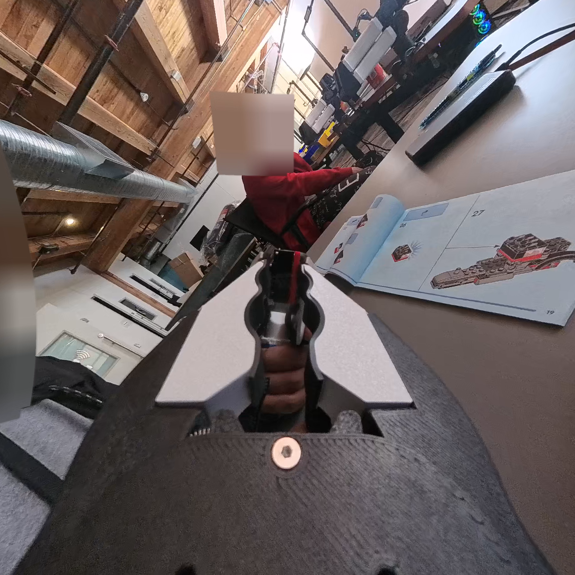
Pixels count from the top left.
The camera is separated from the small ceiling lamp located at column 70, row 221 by 436 centimetres.
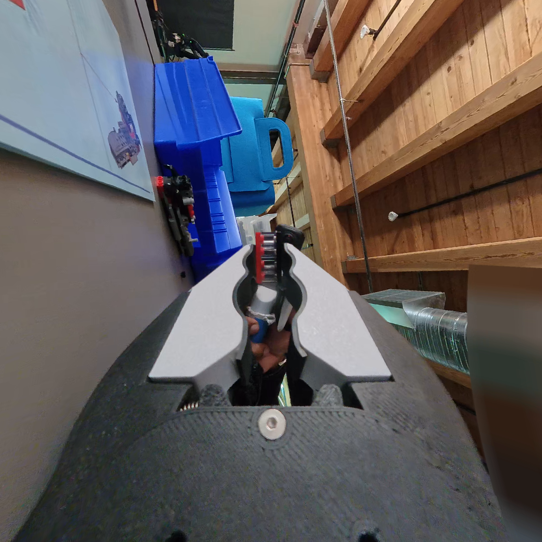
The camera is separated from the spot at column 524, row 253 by 174 centimetres.
